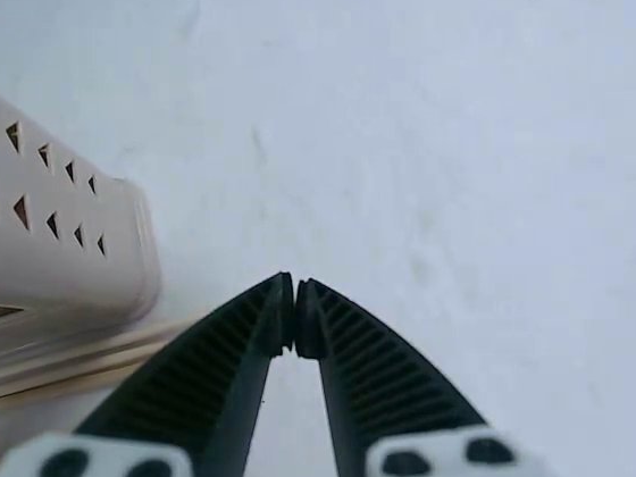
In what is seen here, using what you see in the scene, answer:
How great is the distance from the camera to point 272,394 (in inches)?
9.26

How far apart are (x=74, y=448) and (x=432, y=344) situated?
0.590 ft

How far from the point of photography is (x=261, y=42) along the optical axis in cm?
28.6

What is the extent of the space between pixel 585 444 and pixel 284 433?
0.420 feet

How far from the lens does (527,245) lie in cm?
24.0

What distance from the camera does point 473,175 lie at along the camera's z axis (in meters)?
0.252

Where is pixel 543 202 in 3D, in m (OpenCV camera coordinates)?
(0.108, -0.017, 0.245)

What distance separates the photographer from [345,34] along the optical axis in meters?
0.281

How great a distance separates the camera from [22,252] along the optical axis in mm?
162

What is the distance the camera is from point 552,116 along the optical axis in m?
0.255

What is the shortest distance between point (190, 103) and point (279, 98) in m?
0.050

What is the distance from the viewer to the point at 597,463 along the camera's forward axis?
0.701ft

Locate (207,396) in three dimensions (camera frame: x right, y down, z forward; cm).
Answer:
(-2.0, 2.8, 9.3)

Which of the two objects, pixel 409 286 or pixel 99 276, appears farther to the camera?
pixel 409 286

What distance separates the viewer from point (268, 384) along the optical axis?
0.236m

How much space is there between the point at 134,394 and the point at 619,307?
0.216 m

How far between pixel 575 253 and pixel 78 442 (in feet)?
0.732

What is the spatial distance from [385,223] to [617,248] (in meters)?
0.107

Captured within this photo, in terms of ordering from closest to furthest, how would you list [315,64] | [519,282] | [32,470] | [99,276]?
[32,470]
[99,276]
[519,282]
[315,64]

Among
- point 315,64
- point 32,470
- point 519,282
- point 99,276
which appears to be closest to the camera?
point 32,470

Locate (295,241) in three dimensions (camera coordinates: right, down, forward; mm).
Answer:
(-11, 1, 253)
